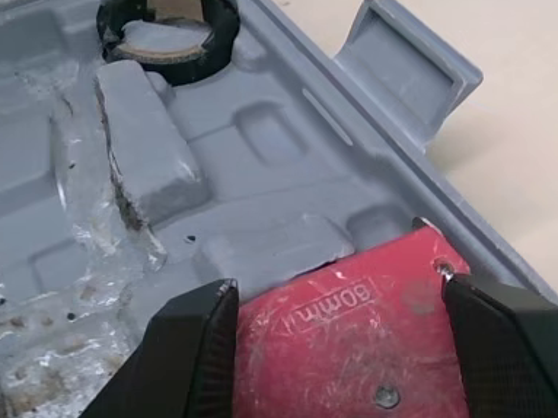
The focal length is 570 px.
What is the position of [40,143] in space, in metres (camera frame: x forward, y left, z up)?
(0.167, 0.069, 0.019)

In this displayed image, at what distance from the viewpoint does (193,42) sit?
0.190 meters

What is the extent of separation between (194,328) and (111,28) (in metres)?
0.129

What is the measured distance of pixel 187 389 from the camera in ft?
0.244

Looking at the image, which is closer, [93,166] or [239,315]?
[239,315]

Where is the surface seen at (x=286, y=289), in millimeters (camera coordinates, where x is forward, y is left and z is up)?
(111, -1, -16)

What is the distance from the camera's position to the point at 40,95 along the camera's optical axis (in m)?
0.181

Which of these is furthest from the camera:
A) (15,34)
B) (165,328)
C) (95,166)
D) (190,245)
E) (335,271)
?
(15,34)

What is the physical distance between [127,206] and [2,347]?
4.3 centimetres

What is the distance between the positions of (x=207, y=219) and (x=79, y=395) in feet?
0.167

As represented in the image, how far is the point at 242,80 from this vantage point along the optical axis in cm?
18.0

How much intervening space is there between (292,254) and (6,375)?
2.59 inches

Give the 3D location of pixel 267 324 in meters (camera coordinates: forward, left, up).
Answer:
(0.105, 0.002, -0.021)

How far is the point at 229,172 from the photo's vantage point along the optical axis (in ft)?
0.509

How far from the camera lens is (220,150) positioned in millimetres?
161

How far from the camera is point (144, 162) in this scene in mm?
145

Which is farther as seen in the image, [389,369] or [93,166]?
[93,166]

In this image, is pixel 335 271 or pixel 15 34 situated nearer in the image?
pixel 335 271

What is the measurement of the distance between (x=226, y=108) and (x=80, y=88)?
0.049 meters

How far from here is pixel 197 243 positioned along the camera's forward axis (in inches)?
5.50

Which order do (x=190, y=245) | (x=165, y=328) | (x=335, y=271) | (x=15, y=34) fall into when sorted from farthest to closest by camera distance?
1. (x=15, y=34)
2. (x=190, y=245)
3. (x=335, y=271)
4. (x=165, y=328)

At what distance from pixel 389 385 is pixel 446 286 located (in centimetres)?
2.2

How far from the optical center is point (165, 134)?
152 mm
